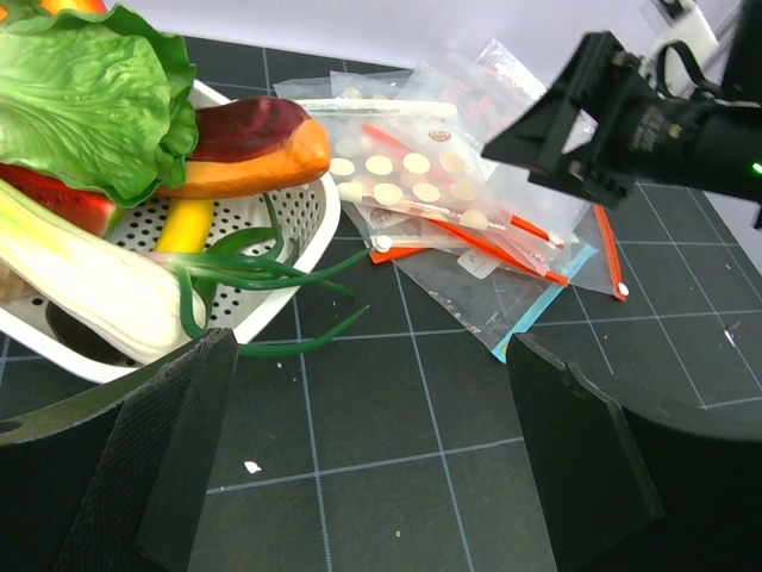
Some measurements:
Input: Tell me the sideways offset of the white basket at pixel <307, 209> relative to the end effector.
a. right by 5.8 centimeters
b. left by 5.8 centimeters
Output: b.
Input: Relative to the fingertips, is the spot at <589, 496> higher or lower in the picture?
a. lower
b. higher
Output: a.
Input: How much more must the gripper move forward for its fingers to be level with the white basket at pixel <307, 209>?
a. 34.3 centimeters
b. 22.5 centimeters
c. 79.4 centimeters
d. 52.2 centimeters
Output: b.
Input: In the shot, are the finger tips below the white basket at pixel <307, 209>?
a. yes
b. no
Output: a.
